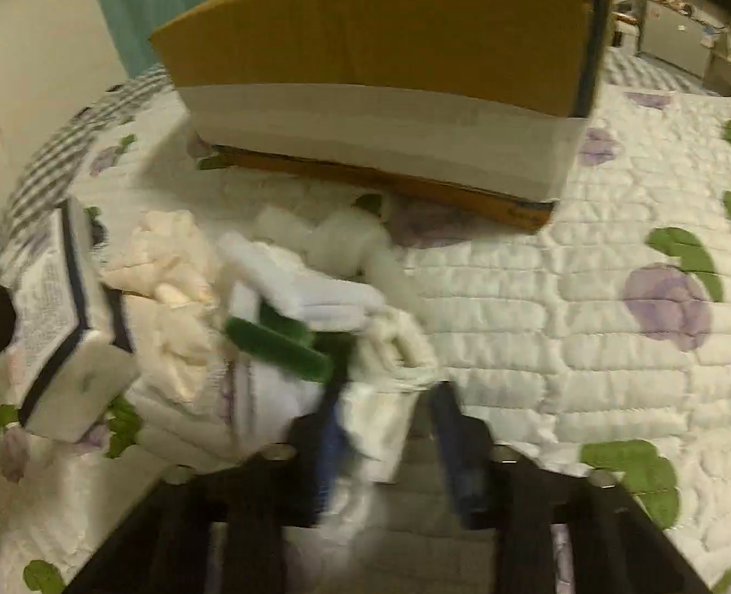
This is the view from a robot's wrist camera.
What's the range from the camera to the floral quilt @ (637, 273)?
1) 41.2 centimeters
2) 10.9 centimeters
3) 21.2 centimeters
2)
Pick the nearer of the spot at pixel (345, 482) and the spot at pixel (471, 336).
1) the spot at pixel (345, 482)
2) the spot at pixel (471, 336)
1)
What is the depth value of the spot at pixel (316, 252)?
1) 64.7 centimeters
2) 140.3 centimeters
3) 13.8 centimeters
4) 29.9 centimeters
3)
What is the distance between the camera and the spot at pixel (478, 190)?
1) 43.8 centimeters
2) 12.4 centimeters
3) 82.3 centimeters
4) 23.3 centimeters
2)
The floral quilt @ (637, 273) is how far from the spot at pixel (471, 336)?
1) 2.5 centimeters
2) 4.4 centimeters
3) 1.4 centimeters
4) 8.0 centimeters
4)
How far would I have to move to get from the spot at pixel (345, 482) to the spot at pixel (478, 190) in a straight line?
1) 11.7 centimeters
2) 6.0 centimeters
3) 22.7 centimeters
1)
